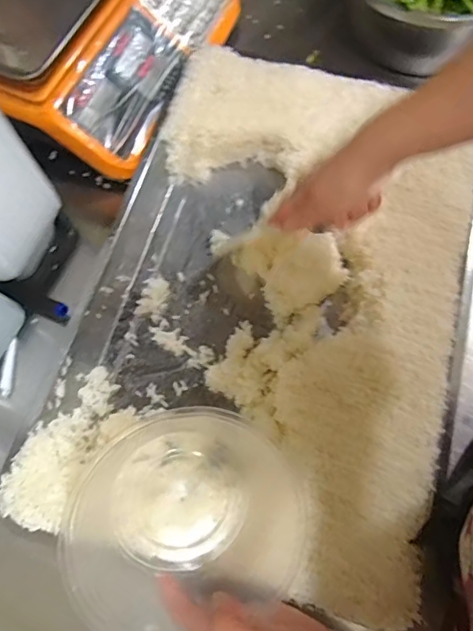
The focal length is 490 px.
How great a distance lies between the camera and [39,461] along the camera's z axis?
0.466 m

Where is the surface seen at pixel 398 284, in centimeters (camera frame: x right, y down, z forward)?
(17.4, -3.3, 49.9)

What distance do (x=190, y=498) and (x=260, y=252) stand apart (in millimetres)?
265

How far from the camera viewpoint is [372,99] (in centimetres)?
57.5

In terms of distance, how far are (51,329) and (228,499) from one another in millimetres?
321

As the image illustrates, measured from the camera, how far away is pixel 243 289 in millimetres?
555

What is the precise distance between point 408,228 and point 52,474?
1.424ft

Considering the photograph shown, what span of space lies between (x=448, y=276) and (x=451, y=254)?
2.7cm

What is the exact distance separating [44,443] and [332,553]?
0.283 metres

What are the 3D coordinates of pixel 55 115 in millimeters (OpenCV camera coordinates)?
(-193, -218, 557)

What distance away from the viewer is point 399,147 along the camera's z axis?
38.7 cm

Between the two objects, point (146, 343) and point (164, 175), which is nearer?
point (146, 343)

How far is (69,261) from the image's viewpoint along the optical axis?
612 millimetres

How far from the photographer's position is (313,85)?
0.602 metres

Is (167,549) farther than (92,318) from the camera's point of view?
No

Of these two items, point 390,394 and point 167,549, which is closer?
point 167,549

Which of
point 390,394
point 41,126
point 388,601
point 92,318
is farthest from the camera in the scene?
point 41,126

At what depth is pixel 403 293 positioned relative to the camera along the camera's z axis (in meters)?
0.494

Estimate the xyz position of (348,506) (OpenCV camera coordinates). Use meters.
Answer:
(0.103, 0.171, 0.426)

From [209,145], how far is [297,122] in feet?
0.363

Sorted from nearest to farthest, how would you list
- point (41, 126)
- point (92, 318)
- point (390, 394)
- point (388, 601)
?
point (388, 601) → point (390, 394) → point (92, 318) → point (41, 126)

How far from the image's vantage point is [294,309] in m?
0.528

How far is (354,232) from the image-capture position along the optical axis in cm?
52.1
